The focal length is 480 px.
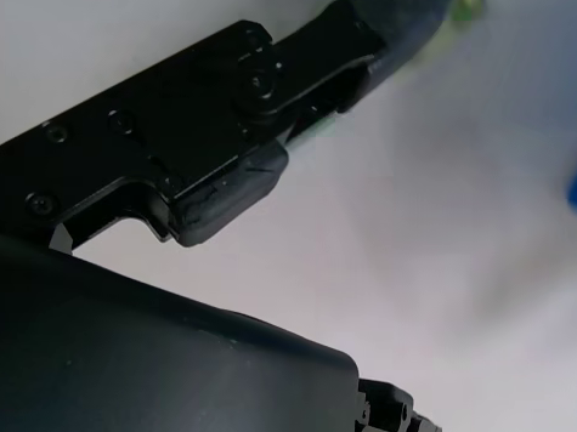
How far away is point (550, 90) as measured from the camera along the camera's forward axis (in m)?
0.212

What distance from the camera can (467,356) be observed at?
0.344 metres

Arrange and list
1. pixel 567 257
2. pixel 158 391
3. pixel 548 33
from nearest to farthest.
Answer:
pixel 158 391 < pixel 548 33 < pixel 567 257

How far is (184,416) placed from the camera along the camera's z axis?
63 mm

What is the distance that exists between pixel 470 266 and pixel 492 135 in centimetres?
9.1

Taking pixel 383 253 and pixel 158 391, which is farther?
pixel 383 253

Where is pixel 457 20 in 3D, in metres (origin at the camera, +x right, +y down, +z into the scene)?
(0.072, -0.084, 0.202)

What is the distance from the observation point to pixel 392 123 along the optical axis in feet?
0.787

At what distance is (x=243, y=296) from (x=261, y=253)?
0.048 m

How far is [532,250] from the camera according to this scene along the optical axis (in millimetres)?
272

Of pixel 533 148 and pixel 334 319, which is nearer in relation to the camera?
pixel 533 148

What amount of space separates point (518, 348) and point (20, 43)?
36.0cm

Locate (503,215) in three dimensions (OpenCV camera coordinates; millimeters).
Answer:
(121, 0, 261)

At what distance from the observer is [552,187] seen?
9.60 inches

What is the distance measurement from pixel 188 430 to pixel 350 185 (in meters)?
0.214

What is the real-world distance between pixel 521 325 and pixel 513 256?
0.219 ft

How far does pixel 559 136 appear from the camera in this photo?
0.226 meters

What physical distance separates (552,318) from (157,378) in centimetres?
31.3

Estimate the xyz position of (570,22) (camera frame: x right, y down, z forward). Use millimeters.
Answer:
(117, -81, 192)

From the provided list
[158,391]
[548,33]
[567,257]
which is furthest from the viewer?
[567,257]

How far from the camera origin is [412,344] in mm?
344

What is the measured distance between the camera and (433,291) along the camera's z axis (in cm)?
30.8

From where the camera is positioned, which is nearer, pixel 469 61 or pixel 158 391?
pixel 158 391
